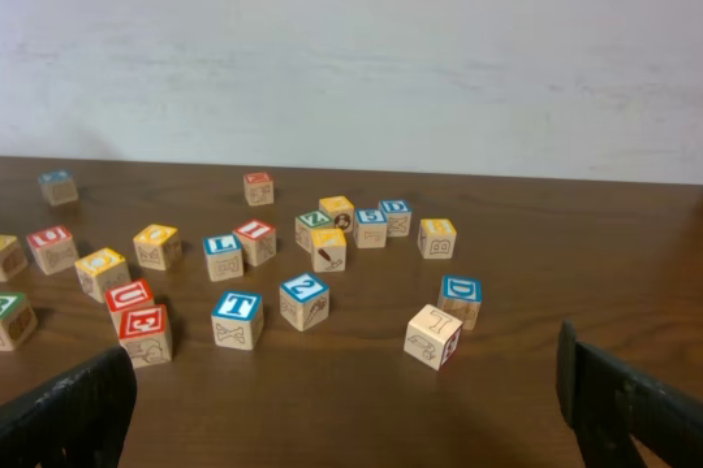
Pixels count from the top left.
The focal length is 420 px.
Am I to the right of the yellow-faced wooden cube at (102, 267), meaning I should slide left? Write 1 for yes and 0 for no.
1
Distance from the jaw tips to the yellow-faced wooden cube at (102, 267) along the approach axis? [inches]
9.1 inches
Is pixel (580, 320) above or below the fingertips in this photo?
above
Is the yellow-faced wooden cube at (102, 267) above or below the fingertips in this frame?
above
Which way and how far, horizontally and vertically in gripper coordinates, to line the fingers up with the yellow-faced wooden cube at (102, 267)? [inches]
left 7.9 inches, then down 3.9 inches
